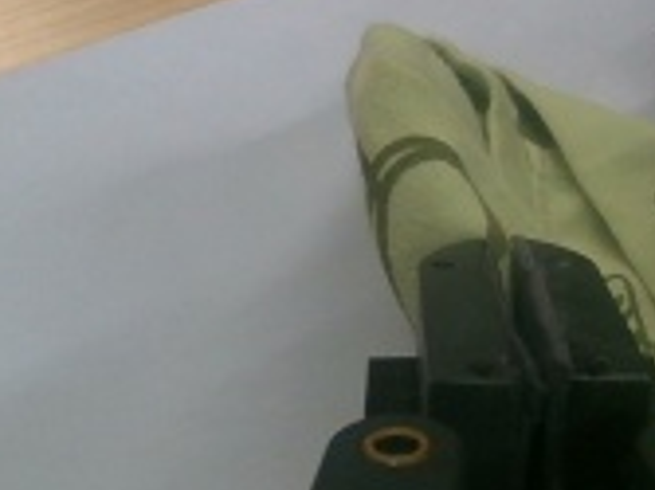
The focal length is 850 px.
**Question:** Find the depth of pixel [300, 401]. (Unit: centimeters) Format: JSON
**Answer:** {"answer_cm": 16.8}

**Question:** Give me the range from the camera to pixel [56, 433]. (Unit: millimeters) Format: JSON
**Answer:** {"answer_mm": 159}

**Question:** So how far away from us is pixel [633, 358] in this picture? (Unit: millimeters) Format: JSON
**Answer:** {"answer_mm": 80}

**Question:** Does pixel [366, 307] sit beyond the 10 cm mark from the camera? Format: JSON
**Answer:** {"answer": true}

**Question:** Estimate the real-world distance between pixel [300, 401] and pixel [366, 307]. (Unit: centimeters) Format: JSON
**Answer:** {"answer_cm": 2.7}

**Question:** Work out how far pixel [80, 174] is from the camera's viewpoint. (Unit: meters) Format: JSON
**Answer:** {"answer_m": 0.197}

